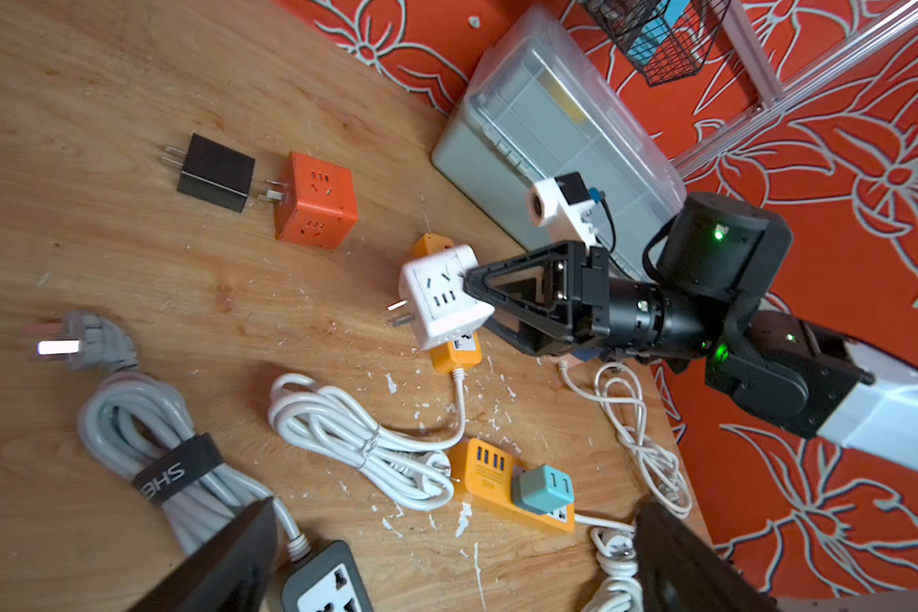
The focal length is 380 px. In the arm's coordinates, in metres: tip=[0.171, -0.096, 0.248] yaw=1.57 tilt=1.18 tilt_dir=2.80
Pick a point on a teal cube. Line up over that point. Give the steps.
Teal cube: pixel (541, 487)
Going straight down, the gripper lands at: (224, 553)
Error right in the picture: about 0.238 m
Error up in the picture: about 0.051 m
Picture right, in the arm's axes = (cos(yaw), sin(yaw)) = (cos(1.57), sin(1.57)) = (0.001, 1.000)
Picture up, in the arm's axes = (-sin(yaw), cos(yaw)) = (-1.000, 0.001)
Move = error right * picture right + error up * picture up = 0.238 * (0.001, 1.000) + 0.051 * (-1.000, 0.001) = (-0.051, 0.238) m
Target = tip + move = (0.171, -0.096) + (-0.051, 0.238) = (0.120, 0.142) m
Length of the move = sqrt((-0.051)^2 + 0.238^2) = 0.243 m
Lined up before moving (within 0.02 m)? 0.243 >= 0.02, so no
